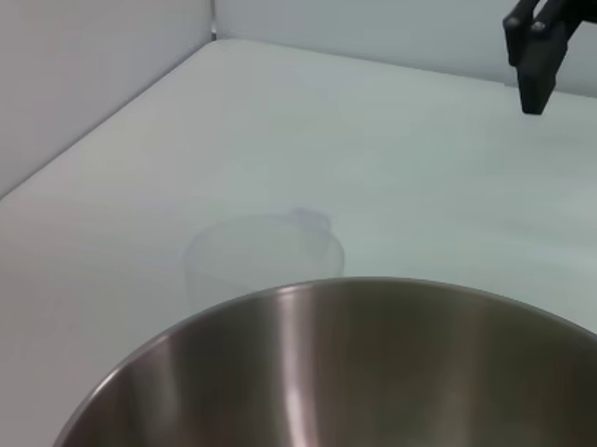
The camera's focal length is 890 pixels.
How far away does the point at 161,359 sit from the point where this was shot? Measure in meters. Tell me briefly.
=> Estimated at 0.335 meters.
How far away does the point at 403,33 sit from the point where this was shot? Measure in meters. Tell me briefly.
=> Estimated at 0.773 meters.
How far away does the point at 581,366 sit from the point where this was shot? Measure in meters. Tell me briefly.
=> Estimated at 0.344 meters.
